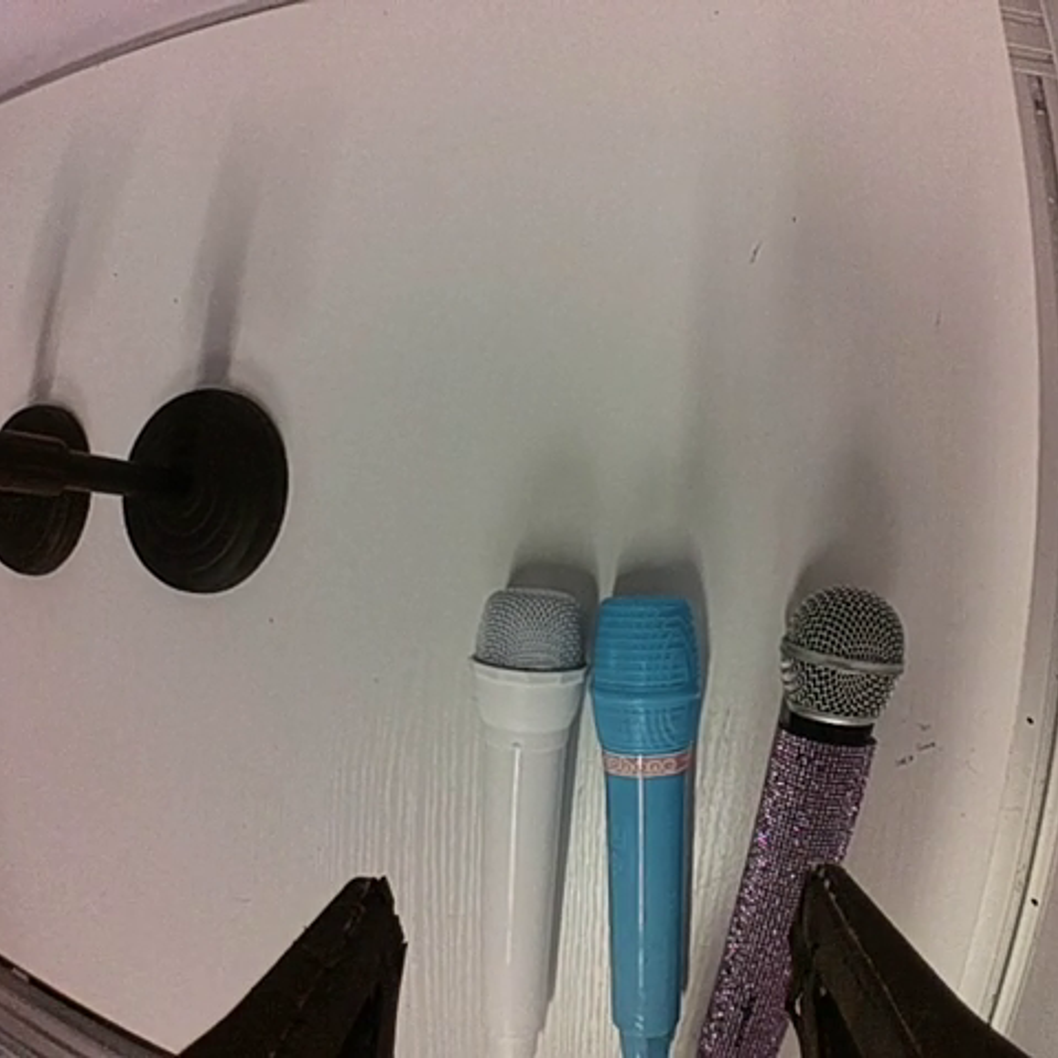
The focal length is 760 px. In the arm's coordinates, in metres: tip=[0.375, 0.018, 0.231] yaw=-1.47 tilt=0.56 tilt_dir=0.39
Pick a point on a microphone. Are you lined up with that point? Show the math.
Microphone: pixel (845, 644)
Spot straight below the gripper: (683, 702)
Gap right in the image ≈ 0.063 m
Gap up in the image ≈ 0.022 m
Image right, in the arm's axes = (cos(yaw), sin(yaw)) = (cos(-1.47), sin(-1.47)) = (0.101, -0.995)
Image up, in the arm's axes = (-sin(yaw), cos(yaw)) = (0.995, 0.101)
Move = gap right × image right + gap up × image up = 0.063 × (0.101, -0.995) + 0.022 × (0.995, 0.101) = (0.028, -0.060) m
Target = tip + move = (0.375, 0.018) + (0.028, -0.060) = (0.403, -0.042) m
Length of the move = √(0.028² + (-0.060)²) = 0.066 m
Lined up (within 0.02 m)? 0.066 ≥ 0.02, so no
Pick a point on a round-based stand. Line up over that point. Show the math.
Round-based stand: pixel (203, 534)
Spot straight below the gripper: (683, 702)
Gap right in the image ≈ -0.242 m
Gap up in the image ≈ 0.073 m
Image right, in the arm's axes = (cos(yaw), sin(yaw)) = (cos(-1.47), sin(-1.47)) = (0.101, -0.995)
Image up, in the arm's axes = (-sin(yaw), cos(yaw)) = (0.995, 0.101)
Move = gap right × image right + gap up × image up = -0.242 × (0.101, -0.995) + 0.073 × (0.995, 0.101) = (0.048, 0.248) m
Target = tip + move = (0.375, 0.018) + (0.048, 0.248) = (0.423, 0.266) m
Length of the move = √(0.048² + 0.248²) = 0.253 m
Already lined up (within 0.02 m)? 0.253 ≥ 0.02, so no
